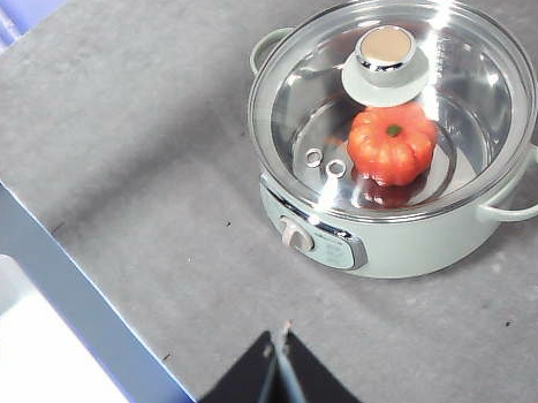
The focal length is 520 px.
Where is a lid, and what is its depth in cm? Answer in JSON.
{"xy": [297, 106], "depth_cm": 53.0}
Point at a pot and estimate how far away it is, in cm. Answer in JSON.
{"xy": [395, 245], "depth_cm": 42.6}
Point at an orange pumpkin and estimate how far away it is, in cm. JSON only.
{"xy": [393, 144], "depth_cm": 46.6}
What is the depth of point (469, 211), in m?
0.403
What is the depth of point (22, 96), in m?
0.727
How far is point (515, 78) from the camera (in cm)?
43.5
